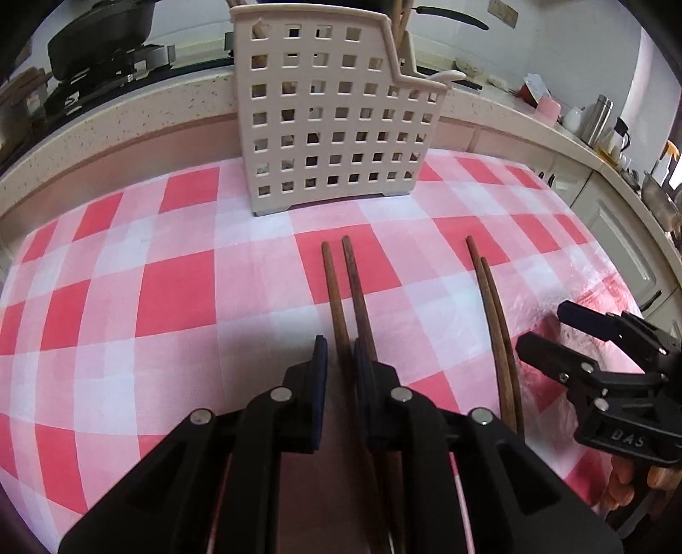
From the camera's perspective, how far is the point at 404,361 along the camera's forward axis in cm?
13.2

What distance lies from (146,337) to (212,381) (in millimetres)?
52

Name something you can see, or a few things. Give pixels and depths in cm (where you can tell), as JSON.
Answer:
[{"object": "white perforated basket", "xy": [333, 119], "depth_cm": 14.3}, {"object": "red-and-white checked cloth", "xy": [170, 298], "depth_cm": 13.8}, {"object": "black pot", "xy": [102, 33]}]

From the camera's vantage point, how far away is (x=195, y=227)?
175 millimetres

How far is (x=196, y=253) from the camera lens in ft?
0.524

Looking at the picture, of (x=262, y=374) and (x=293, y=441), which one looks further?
(x=262, y=374)

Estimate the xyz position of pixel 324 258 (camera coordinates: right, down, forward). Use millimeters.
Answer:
(-10, -14, 167)

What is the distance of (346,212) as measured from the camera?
0.199 metres

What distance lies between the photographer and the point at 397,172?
198 millimetres

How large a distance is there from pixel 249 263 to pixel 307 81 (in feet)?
0.383

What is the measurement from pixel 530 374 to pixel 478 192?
0.666 feet

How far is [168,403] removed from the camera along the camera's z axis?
102mm

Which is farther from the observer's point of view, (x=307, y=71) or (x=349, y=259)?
(x=349, y=259)

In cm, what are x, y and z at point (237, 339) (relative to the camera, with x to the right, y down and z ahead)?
(-5.5, 3.1, 13.0)

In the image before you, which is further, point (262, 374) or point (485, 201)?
point (485, 201)

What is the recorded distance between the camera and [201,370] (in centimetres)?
11.6

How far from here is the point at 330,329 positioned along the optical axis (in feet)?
0.457

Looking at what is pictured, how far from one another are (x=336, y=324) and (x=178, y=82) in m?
0.235
